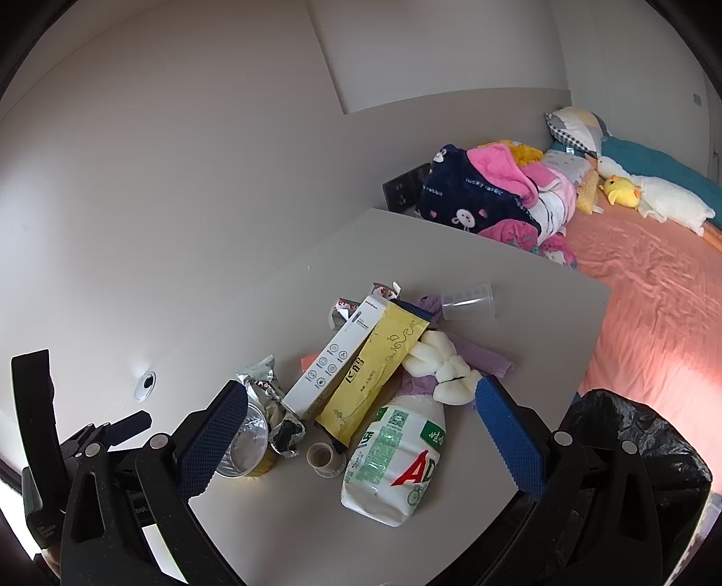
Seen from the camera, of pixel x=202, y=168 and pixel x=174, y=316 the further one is pixel x=174, y=316.
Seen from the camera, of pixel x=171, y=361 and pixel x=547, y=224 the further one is pixel x=547, y=224.
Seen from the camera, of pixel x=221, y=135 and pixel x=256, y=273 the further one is pixel x=256, y=273.
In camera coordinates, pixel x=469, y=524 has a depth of 15.1cm.
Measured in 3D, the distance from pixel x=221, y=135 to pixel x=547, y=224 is 74.0cm.
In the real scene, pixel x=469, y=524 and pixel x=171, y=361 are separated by 48.1cm, point to point.
